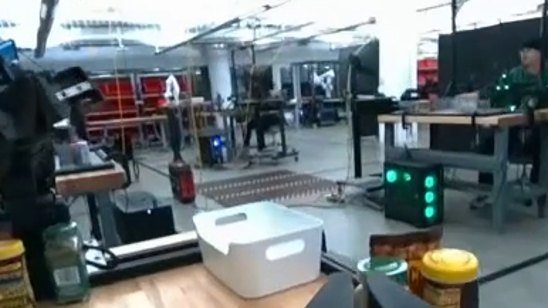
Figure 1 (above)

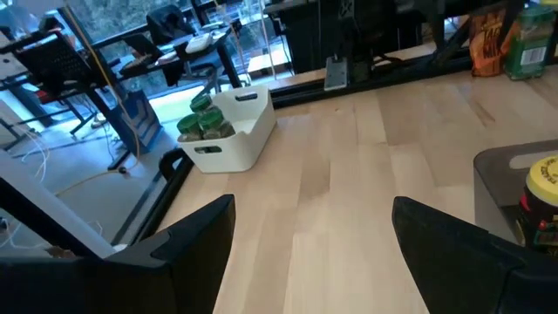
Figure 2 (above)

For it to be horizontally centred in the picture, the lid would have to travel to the left.
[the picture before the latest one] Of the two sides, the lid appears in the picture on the right.
